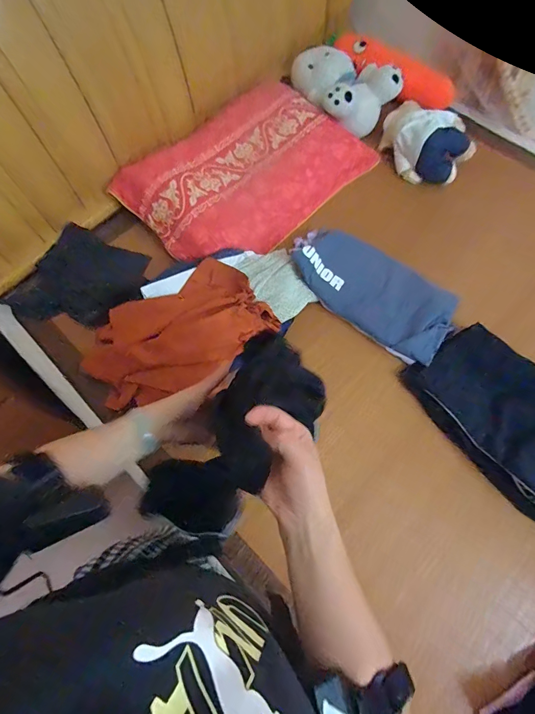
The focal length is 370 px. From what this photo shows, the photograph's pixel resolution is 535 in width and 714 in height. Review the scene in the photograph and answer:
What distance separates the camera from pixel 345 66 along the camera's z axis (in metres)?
1.111

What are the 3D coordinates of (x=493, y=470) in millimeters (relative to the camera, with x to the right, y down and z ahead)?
(465, 233, 768)

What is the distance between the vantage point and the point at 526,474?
2.465 ft

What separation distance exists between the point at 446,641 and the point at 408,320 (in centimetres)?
63.6

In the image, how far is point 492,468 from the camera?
2.523 ft

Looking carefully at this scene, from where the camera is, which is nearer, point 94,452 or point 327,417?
point 94,452

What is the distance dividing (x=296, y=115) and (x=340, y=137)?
14.1 centimetres

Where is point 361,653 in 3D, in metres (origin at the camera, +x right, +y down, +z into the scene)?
(0.073, 0.231, 0.292)

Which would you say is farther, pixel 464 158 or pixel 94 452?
pixel 464 158

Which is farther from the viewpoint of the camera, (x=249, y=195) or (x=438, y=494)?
(x=249, y=195)

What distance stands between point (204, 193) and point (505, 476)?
0.939 metres

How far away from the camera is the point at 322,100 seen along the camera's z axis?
1056mm

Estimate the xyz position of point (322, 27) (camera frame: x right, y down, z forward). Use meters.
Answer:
(0.171, -1.020, 1.157)

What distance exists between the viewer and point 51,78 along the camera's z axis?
80.0 centimetres

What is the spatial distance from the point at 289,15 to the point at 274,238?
0.689 metres

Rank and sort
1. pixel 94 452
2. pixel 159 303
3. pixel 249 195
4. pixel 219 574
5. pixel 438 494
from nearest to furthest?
pixel 94 452 < pixel 219 574 < pixel 438 494 < pixel 159 303 < pixel 249 195

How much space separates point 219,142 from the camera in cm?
101.3

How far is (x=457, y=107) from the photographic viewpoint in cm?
119.9

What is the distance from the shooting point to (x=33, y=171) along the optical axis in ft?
2.852

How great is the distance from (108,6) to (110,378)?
80.5 centimetres

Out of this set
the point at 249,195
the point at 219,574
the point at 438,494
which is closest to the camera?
the point at 219,574

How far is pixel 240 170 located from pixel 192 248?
256mm

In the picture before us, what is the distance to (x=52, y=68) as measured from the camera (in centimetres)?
79.3
